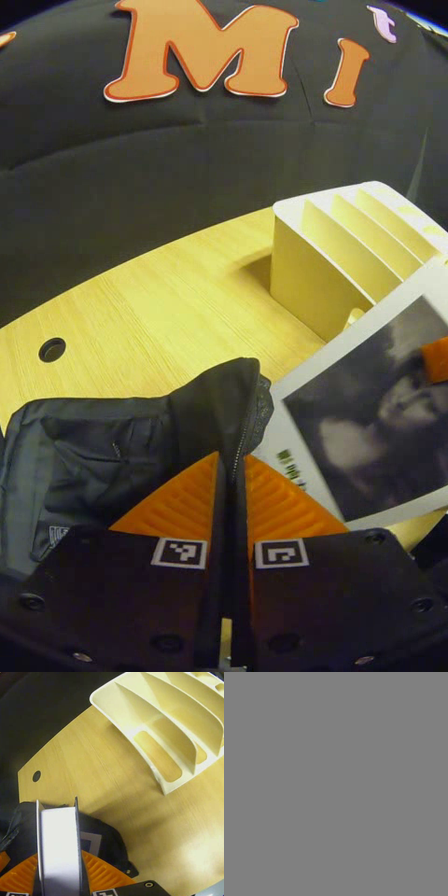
Seen from the camera, the bag at <105, 842> lies at a depth of 31 cm.
Comparing pixel <63, 887> and the light wooden table at <109, 772>, the smaller distance from the camera belongs to pixel <63, 887>.
Pixel <110, 747> and pixel <169, 813> differ in depth, and the closer of them is pixel <169, 813>.
